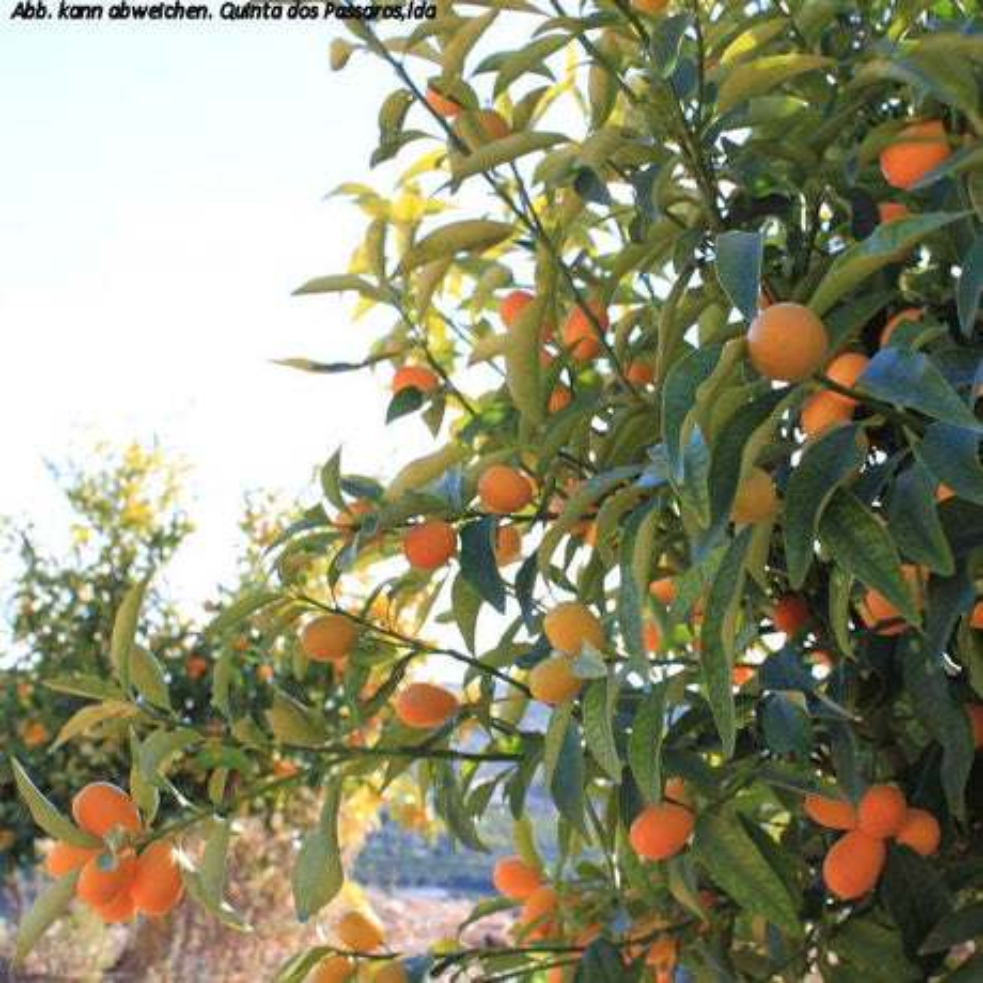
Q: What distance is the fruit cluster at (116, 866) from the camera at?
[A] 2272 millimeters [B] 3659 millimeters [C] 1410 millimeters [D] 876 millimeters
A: [D] 876 millimeters
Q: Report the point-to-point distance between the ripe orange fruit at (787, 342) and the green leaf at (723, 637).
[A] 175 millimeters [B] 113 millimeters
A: [B] 113 millimeters
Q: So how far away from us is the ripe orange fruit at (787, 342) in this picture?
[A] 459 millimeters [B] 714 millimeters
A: [B] 714 millimeters
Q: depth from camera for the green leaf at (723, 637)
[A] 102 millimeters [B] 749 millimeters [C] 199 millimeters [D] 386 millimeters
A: [B] 749 millimeters
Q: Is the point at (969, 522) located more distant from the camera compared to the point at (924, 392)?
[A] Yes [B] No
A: [A] Yes
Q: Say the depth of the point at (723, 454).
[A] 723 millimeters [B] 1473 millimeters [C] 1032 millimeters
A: [A] 723 millimeters
